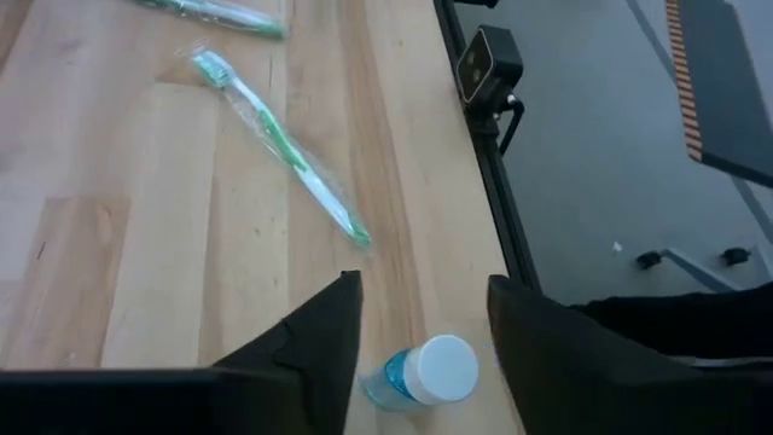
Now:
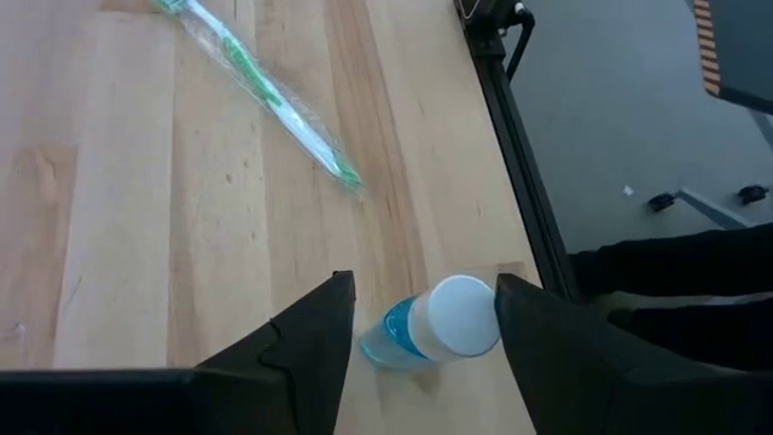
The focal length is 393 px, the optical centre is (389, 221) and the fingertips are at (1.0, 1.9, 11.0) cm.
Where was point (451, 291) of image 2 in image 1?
[437, 348]
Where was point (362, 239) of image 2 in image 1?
[369, 291]
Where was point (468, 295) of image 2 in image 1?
[451, 351]
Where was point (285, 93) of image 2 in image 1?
[309, 160]
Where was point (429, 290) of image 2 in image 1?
[421, 344]
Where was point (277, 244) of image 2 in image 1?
[295, 292]
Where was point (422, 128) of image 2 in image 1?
[425, 195]
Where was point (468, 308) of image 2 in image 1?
[451, 362]
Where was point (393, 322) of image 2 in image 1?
[391, 368]
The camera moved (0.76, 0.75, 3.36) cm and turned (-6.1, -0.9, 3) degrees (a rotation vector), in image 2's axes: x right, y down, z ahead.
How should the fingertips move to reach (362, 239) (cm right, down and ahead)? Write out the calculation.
Same point in image 1: (369, 291)
Lens distortion: small
Corrected for the turn = (369, 291) rotated by (6.1, 0.9, -3) degrees = (378, 249)
Parallax in x = 378 - 362 = 16 px
Pixels from centre = 378 - 389 = -11 px
Depth = (focal length * move right - pixels from centre * move ahead) / parallax = (393 * 0.76 - (-11) * 3.36) / 16 = (298.68 - (-36.96)) / 16 = 335.64 / 16 = 21.0 cm
Right of the camera = (x - centre x) * depth / focal length = (362 - 389) * 21.0 / 393 = -1.4 cm
Down from the camera = (y - centre y) * depth / focal length = (239 - 221) * 21.0 / 393 = 1.0 cm
Offset = (right, down, depth) - fingertips = (-1.4, 1.0, 21.0) - (1.0, 1.9, 11.0) = (-2.4, -0.9, 10.0) cm
Would the fingertips close on that exact spot? no
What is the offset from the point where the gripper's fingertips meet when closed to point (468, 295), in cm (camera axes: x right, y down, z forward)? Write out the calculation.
Same point in image 1: (451, 351)
Lens distortion: small
Corrected for the turn = (451, 351) rotated by (6.1, 0.9, -3) degrees = (461, 303)
Parallax in y = 303 - 295 = 8 px, too small to triangulate
Depth ≈ 11.0 cm
Right of the camera = (x - centre x) * depth / focal length = (468 - 389) * 11.0 / 393 = 2.2 cm
Down from the camera = (y - centre y) * depth / focal length = (295 - 221) * 11.0 / 393 = 2.1 cm
Offset = (right, down, depth) - fingertips = (2.2, 2.1, 11.0) - (1.0, 1.9, 11.0) = (1.2, 0.2, 0.0) cm
Would the fingertips close on that exact spot? yes
